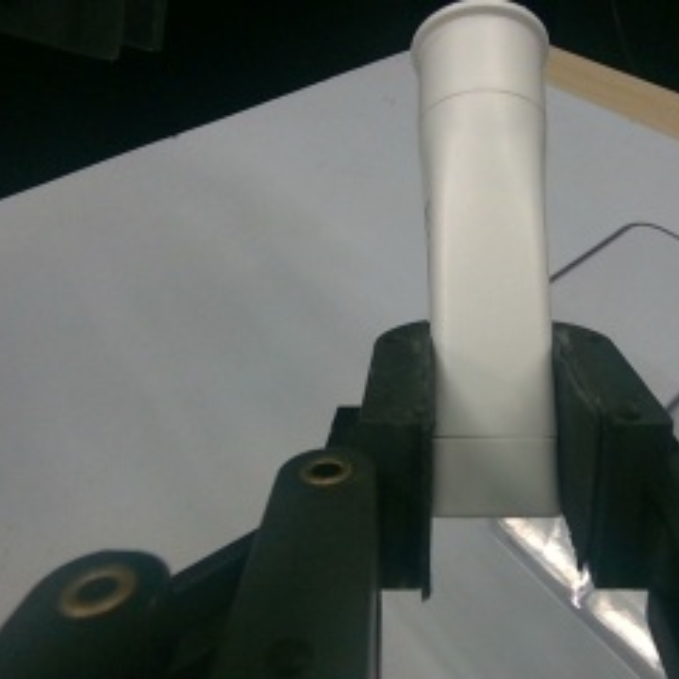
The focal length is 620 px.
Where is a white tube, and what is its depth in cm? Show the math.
Location: (479, 49)
Opposite edges: (430, 259), (543, 256)
Span in the image = sqrt((543 - 430)^2 + (259 - 256)^2) = 113 px
Real span ≈ 1.6 cm
Distance from the camera = focal length * real span / span in the image = 620 * 1.6 / 113 = 8.8 cm
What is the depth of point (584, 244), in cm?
32.8
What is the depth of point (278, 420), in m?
0.25
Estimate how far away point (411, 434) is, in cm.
6.8
